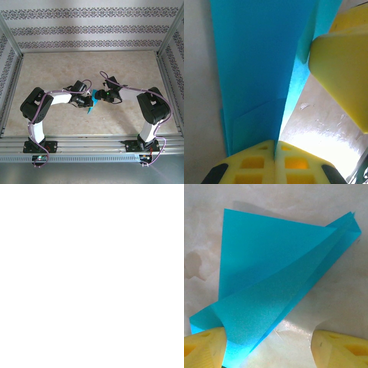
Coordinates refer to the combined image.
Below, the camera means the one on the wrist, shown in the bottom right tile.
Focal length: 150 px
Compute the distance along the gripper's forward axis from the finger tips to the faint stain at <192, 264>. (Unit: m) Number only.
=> 0.068
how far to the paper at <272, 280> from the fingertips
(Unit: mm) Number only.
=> 36
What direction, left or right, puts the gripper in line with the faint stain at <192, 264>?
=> left
